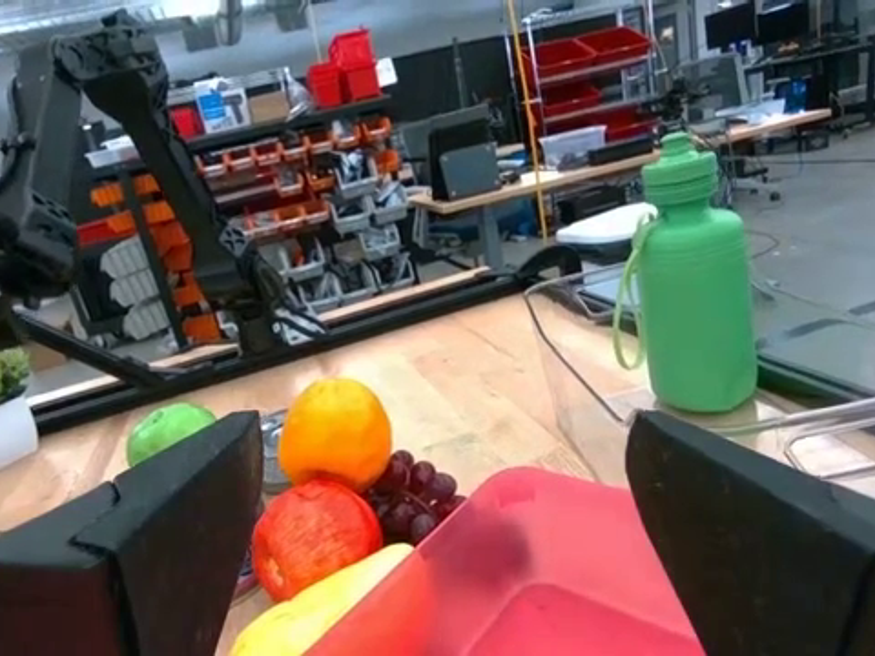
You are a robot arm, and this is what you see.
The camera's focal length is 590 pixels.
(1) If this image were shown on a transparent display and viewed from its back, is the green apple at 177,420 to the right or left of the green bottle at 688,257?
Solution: right
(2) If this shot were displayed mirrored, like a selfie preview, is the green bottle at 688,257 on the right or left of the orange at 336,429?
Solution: left
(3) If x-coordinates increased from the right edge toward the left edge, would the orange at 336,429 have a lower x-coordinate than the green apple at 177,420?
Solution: yes
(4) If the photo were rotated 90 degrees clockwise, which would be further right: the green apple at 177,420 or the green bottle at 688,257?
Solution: the green bottle
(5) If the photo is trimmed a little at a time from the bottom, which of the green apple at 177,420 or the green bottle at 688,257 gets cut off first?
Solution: the green apple
